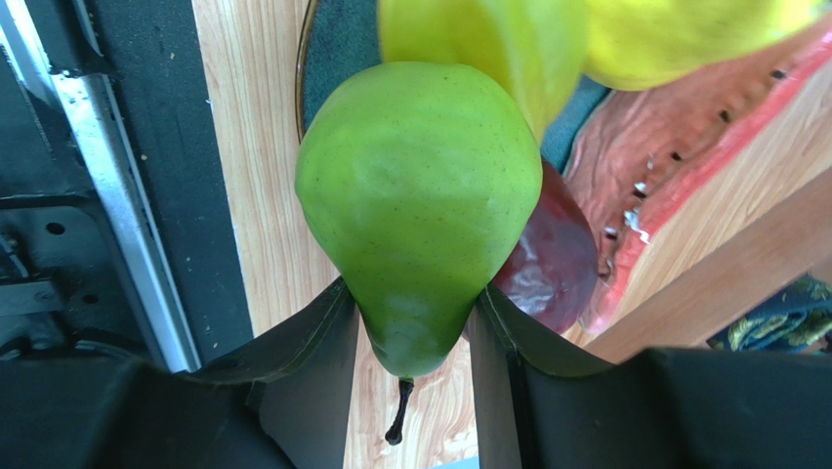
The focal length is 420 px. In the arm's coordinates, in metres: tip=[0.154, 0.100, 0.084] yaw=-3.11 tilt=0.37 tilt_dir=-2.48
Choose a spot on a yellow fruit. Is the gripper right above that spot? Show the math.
Yellow fruit: pixel (657, 38)
Where the gripper would land: (409, 281)
Error right in the picture ≈ 0.080 m
Error up in the picture ≈ 0.074 m
Picture right, in the arm's axes = (cos(yaw), sin(yaw)) = (cos(-3.11), sin(-3.11)) = (-1.000, -0.032)
Picture up, in the arm's axes = (-sin(yaw), cos(yaw)) = (0.032, -1.000)
Move = error right * picture right + error up * picture up = 0.080 * (-1.000, -0.032) + 0.074 * (0.032, -1.000) = (-0.078, -0.077) m
New position = tip + move = (0.154, 0.100) + (-0.078, -0.077) = (0.076, 0.023) m
Distance to move = sqrt((-0.078)^2 + (-0.077)^2) = 0.110 m
Lined up (within 0.02 m)? 0.110 >= 0.02, so no
